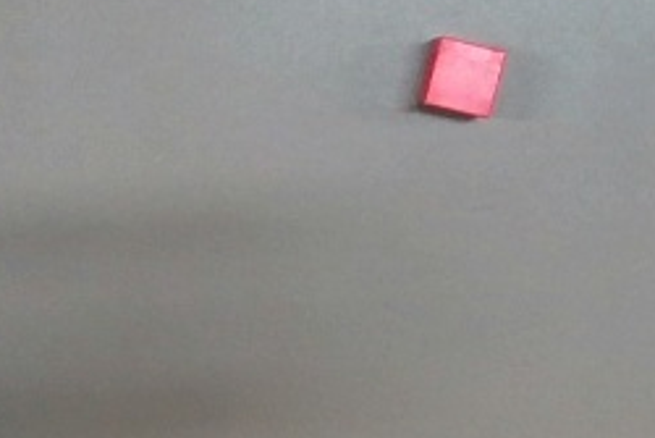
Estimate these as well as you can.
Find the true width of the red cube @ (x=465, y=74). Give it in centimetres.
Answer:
3.5 cm
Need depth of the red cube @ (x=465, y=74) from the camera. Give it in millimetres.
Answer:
518 mm
